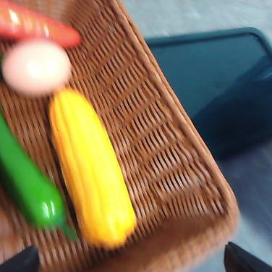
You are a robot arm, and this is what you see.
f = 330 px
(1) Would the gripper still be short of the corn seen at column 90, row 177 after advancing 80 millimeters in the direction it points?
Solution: yep
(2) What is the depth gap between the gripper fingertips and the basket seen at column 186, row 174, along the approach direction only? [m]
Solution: 0.167 meters
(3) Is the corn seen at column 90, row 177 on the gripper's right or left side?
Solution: left
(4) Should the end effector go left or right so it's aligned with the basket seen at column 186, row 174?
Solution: right
